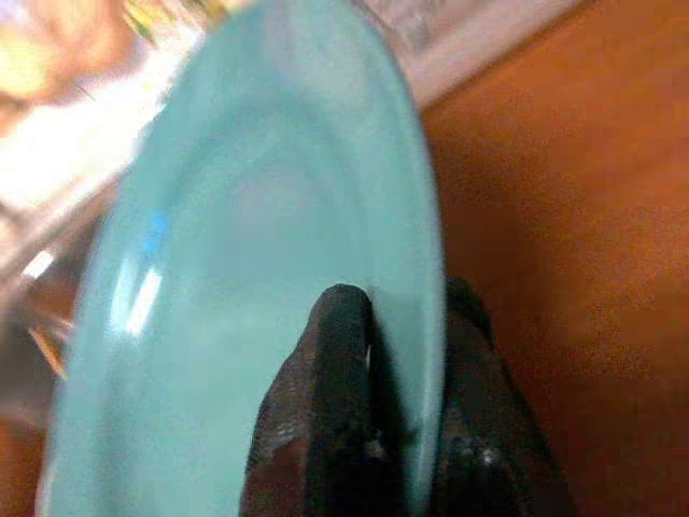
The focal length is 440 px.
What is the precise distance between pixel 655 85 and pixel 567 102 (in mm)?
29

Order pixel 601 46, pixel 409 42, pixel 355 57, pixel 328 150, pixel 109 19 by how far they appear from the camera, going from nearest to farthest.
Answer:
pixel 355 57
pixel 328 150
pixel 601 46
pixel 409 42
pixel 109 19

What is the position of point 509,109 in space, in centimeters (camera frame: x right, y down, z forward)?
(7.4, -6.5, 19.2)

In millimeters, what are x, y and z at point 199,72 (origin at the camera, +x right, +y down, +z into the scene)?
(-60, -76, 179)

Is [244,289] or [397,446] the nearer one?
[397,446]

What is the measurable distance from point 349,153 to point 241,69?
3.28 inches

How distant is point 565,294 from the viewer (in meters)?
0.13

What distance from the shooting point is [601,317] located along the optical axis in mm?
123

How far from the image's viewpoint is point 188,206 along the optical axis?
0.21 metres

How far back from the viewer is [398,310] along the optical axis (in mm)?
73

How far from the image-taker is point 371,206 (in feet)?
0.29

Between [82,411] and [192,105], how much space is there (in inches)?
6.21

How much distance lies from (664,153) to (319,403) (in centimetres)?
14.2

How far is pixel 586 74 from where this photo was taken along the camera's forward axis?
0.579 ft

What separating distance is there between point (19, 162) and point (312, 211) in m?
0.60

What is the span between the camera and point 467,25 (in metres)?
0.24

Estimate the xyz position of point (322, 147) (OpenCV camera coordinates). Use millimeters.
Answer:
(-6, -30, 122)

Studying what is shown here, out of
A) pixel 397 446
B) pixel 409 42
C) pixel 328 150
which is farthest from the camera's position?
pixel 409 42

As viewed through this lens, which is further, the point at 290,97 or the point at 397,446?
the point at 290,97

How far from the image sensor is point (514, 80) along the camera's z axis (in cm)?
20.1

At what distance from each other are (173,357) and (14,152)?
20.27 inches

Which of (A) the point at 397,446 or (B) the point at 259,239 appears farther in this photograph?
(B) the point at 259,239

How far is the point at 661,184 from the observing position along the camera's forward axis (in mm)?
132
